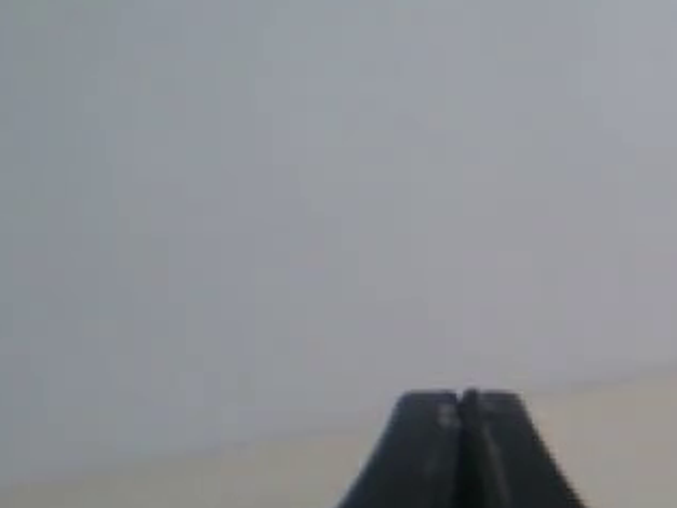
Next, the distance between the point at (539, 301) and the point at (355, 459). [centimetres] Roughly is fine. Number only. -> 15
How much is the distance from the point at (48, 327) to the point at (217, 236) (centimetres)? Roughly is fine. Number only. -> 13
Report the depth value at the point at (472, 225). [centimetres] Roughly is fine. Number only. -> 66
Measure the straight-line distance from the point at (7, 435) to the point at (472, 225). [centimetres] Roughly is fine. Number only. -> 34
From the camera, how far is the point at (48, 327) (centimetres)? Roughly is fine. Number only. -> 71
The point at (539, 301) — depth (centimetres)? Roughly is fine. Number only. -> 67
